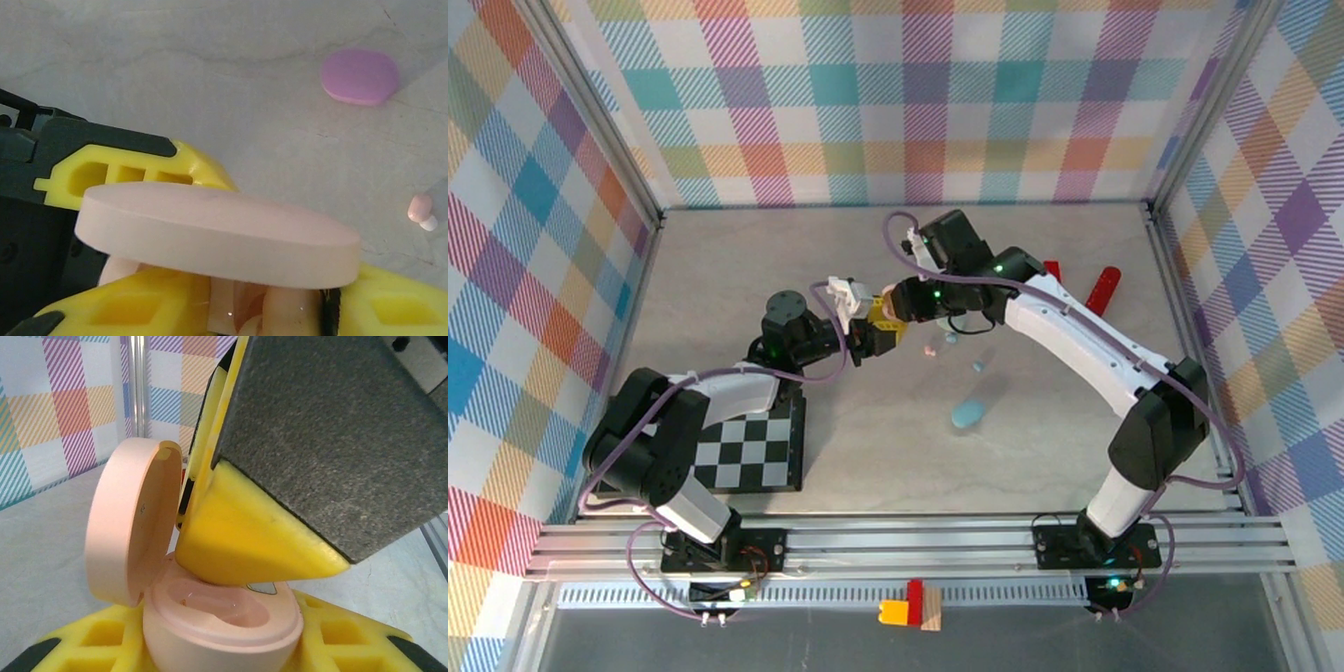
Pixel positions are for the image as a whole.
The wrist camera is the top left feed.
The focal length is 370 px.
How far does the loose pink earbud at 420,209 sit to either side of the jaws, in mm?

116 to the right

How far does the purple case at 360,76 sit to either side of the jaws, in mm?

76 to the right

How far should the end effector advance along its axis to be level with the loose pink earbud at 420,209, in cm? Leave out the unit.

14.6

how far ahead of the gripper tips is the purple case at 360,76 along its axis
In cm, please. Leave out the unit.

20.4

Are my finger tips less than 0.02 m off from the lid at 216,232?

no

